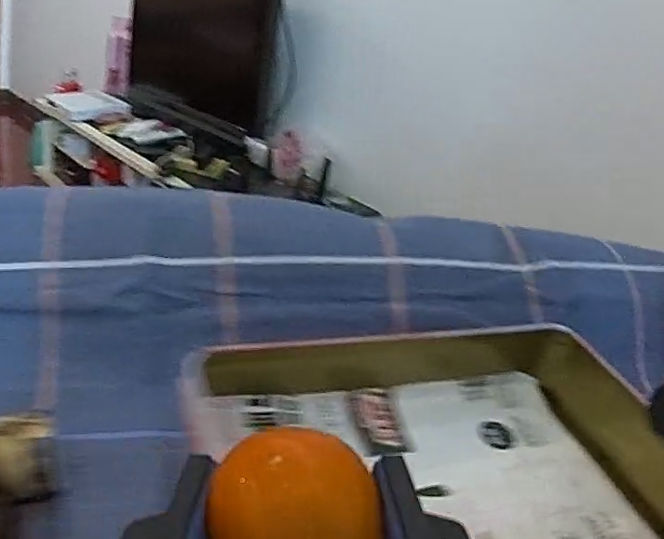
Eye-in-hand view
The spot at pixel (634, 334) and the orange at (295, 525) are 332 millimetres apart.
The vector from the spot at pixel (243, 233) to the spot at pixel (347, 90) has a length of 1231 millimetres.
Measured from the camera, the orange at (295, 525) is 90 millimetres away.
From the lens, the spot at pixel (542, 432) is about 276 millimetres away.
